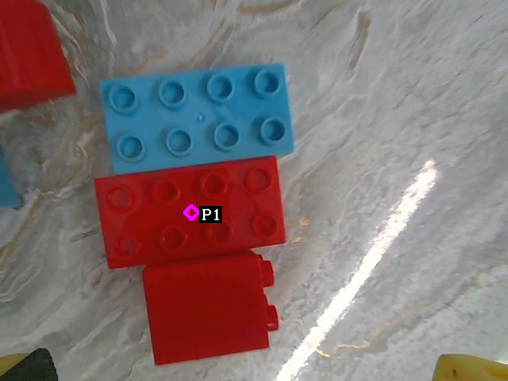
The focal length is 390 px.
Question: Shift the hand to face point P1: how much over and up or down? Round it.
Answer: Left: 2 centimeters, up: 2 centimeters.

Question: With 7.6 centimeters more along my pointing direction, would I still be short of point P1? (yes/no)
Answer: No.

